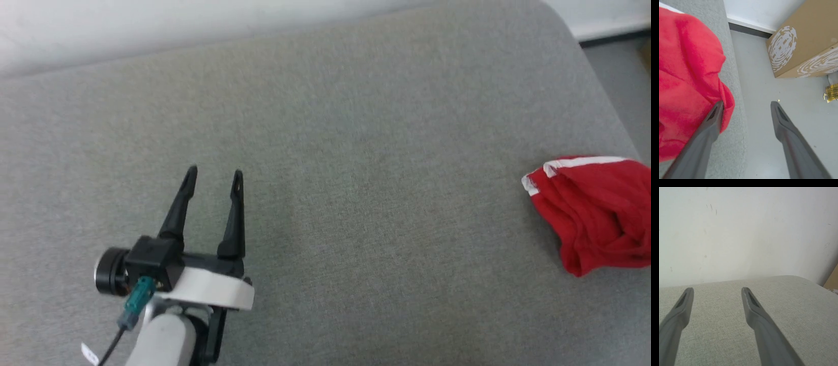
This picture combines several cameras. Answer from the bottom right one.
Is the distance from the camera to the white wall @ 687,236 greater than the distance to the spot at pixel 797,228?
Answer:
no
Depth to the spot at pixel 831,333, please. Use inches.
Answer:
approx. 10.5 inches
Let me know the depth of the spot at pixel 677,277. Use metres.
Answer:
approx. 0.417 metres
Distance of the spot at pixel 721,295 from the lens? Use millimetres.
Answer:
approx. 297 millimetres
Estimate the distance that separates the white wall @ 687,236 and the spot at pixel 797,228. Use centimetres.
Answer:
approx. 51.5 centimetres
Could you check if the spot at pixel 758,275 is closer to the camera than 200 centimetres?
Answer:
yes
